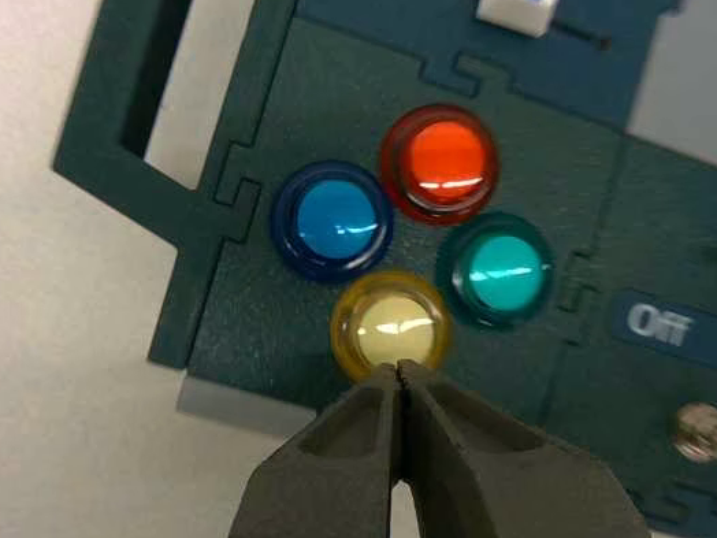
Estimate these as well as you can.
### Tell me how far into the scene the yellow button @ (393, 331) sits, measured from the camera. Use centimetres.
15.4 centimetres

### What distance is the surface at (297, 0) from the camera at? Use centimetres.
15.8 centimetres

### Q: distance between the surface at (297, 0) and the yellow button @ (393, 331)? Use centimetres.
9.1 centimetres

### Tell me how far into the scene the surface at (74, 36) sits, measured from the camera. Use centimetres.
15.7 centimetres

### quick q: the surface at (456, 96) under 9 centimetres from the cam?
no

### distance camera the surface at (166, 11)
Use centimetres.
15.6 centimetres

